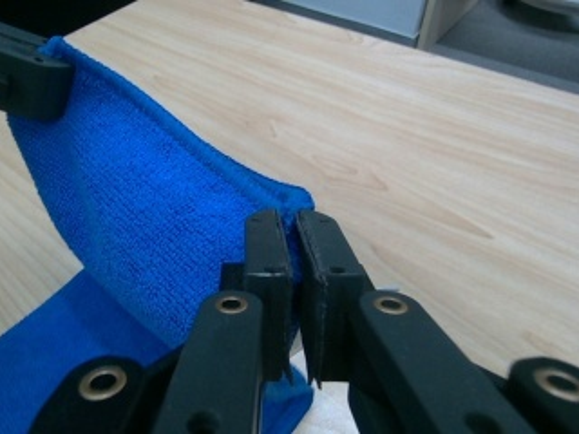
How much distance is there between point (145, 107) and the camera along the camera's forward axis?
137 millimetres

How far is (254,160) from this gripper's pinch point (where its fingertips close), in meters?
0.200

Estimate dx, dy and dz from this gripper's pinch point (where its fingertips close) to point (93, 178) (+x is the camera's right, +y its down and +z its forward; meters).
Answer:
(-0.071, -0.021, 0.026)

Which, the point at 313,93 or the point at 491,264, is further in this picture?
the point at 313,93

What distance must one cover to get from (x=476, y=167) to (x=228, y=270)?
264 millimetres

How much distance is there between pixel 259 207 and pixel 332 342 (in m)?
0.042

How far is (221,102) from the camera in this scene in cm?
35.4

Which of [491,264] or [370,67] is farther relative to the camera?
[370,67]

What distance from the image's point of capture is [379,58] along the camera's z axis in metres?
0.395

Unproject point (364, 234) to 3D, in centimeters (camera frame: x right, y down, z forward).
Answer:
(4.8, 1.1, 26.1)

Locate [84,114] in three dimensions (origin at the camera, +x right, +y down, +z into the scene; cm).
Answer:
(-7.8, -3.9, 14.2)

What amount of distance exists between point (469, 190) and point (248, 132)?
0.563 ft

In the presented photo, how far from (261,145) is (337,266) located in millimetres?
250

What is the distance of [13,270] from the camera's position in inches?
9.50

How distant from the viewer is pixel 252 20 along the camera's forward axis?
451 mm

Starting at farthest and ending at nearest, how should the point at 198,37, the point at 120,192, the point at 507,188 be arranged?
the point at 198,37
the point at 507,188
the point at 120,192

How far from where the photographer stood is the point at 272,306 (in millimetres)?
75

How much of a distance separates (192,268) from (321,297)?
0.040m

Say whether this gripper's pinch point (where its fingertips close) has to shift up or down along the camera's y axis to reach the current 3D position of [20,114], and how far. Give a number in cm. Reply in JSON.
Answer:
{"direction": "up", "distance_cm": 4.4}

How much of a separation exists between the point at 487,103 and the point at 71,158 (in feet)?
1.085

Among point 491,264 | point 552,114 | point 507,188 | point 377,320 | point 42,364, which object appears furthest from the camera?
point 552,114

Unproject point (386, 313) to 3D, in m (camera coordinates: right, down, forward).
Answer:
(0.016, 0.016, 0.067)

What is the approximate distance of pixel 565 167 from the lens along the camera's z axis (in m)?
0.299

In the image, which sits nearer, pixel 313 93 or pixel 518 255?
pixel 518 255

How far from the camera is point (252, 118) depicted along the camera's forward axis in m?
0.339

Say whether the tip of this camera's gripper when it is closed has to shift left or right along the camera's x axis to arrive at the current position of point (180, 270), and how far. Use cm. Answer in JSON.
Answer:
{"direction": "left", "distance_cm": 2.7}

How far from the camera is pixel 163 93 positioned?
1.194 feet
